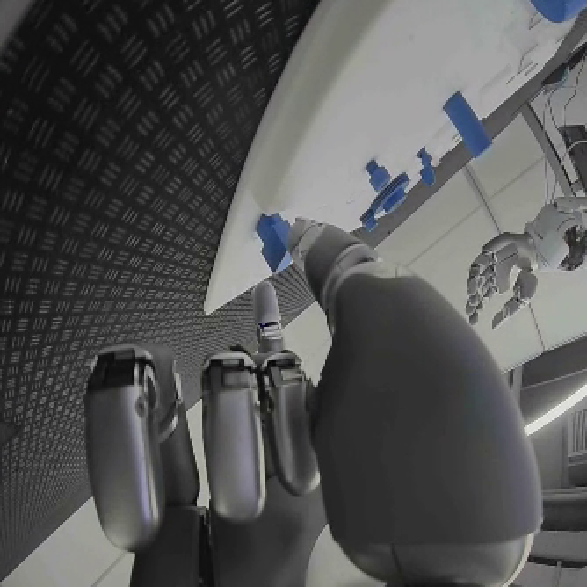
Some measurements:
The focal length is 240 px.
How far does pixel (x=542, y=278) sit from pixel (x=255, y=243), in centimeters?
Close to 185.6 cm.

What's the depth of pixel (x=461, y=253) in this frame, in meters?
1.306 m or so.

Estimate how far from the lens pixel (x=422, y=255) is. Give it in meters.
It's about 1.482 m away.

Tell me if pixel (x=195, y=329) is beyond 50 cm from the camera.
no

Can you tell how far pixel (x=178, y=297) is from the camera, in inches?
Looks like 5.8 in.

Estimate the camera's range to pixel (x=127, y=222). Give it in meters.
It's about 0.074 m away.

